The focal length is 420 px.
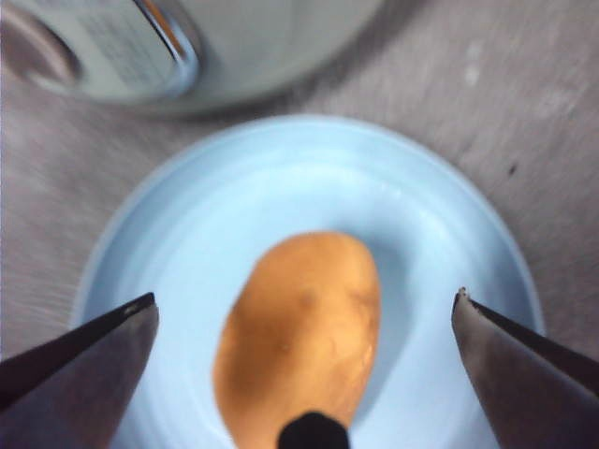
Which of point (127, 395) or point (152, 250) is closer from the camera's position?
point (127, 395)

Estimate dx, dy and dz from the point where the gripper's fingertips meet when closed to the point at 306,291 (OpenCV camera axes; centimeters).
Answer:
(0.0, -0.1, 1.9)

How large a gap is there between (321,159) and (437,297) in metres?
0.087

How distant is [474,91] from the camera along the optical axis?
22.4cm

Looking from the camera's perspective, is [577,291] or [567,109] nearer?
[577,291]

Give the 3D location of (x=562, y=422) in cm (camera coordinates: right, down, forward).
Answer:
(5.2, 4.1, 8.7)

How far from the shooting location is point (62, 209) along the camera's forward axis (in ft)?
0.779

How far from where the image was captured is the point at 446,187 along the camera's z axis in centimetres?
19.4

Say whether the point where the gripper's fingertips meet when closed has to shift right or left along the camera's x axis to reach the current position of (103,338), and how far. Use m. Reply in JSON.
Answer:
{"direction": "left", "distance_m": 0.047}

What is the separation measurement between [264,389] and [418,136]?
5.84 inches

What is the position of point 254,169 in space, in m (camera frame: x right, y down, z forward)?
(-0.027, -0.027, 0.215)

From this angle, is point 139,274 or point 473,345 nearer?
point 473,345

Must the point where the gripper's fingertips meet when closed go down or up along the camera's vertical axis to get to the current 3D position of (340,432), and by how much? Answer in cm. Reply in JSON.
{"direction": "down", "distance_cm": 2.5}

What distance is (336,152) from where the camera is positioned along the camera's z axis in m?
0.209

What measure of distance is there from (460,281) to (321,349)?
0.084 metres

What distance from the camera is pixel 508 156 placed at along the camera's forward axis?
0.699 ft

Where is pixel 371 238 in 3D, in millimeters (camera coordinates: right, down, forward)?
(31, 7, 207)

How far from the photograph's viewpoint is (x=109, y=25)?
14.7 cm

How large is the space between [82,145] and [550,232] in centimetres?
25.5

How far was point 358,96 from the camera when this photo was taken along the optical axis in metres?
0.232

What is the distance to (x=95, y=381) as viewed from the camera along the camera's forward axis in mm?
97

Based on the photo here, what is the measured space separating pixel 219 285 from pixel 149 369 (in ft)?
0.166

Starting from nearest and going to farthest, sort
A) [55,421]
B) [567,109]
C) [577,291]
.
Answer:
[55,421] < [577,291] < [567,109]

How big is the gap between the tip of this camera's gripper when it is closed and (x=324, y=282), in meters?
0.021

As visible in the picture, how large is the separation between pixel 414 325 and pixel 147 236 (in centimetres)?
13.6

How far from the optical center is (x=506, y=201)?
0.681ft

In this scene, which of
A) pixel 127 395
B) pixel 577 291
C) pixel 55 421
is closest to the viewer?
pixel 55 421
